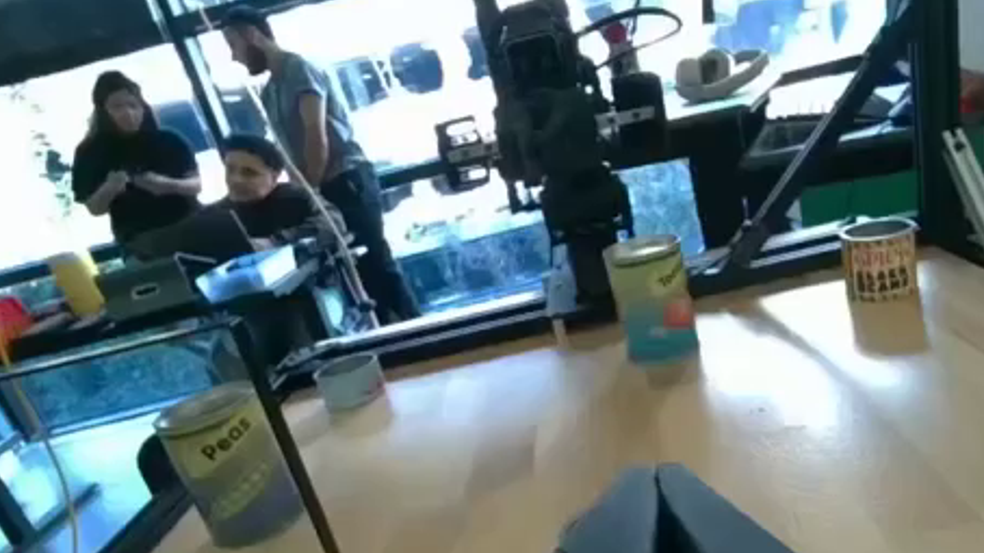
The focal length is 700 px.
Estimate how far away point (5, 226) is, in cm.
272.3
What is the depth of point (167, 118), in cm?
275.1
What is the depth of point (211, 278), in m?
2.007
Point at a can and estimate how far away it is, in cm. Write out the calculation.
Position in the image: (213, 428)
Edge pixels: (197, 396), (268, 537)
Span in pixels = √((268 - 197)² + (537 - 396)²) = 158 px
Physical span ≈ 10.8 cm
Distance from the camera = focal length × physical span / span in pixels = 700 × 10.8 / 158 = 47.8 cm
